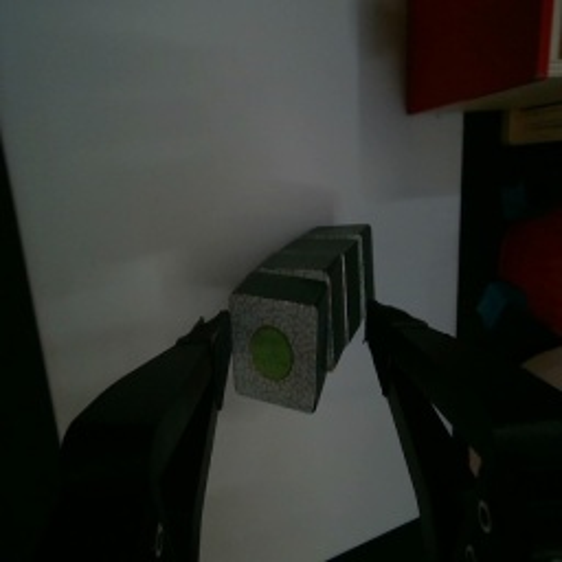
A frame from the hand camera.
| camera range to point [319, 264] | 16 centimetres |
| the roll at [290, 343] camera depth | 14 centimetres |
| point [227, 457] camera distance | 22 centimetres |
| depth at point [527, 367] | 30 centimetres |
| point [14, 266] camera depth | 17 centimetres |
